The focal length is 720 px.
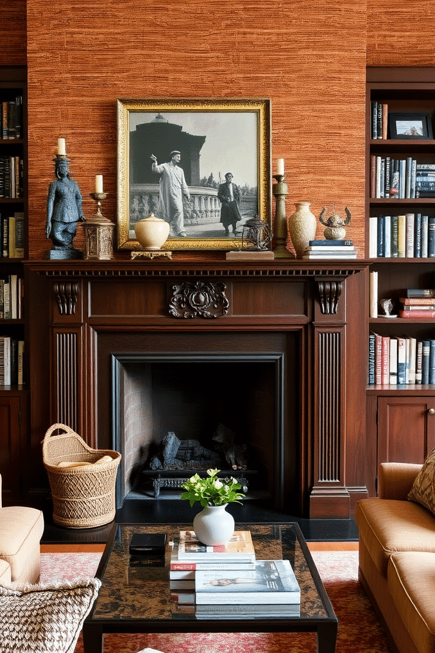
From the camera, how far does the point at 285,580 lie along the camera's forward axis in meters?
2.23

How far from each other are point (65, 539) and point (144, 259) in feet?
5.00

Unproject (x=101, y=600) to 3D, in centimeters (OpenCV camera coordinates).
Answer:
(-35, 82, 215)

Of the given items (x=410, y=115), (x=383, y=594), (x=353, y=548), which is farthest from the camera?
(x=410, y=115)

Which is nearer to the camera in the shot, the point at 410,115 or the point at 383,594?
the point at 383,594

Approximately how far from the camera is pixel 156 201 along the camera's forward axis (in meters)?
4.07

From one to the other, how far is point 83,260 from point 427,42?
245 centimetres

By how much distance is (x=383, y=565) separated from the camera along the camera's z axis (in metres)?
2.55

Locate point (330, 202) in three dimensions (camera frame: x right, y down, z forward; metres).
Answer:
(0.64, -0.70, 4.06)

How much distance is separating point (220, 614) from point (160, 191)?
8.49ft

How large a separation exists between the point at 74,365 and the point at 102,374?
18 cm

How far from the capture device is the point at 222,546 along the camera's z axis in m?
2.47

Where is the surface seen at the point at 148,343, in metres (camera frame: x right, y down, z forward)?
(-0.39, 0.10, 4.05)

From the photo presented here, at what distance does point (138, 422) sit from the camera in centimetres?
439

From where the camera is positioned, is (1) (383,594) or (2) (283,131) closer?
(1) (383,594)

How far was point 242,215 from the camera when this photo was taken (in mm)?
4085

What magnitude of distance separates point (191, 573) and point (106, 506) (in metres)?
1.68

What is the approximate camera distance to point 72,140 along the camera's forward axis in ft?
13.2

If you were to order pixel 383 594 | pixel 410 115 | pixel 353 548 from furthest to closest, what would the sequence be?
pixel 410 115 → pixel 353 548 → pixel 383 594

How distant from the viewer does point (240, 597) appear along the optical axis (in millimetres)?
2123

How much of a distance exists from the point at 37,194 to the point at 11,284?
56 cm

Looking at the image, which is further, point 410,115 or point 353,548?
point 410,115

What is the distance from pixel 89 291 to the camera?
13.0ft
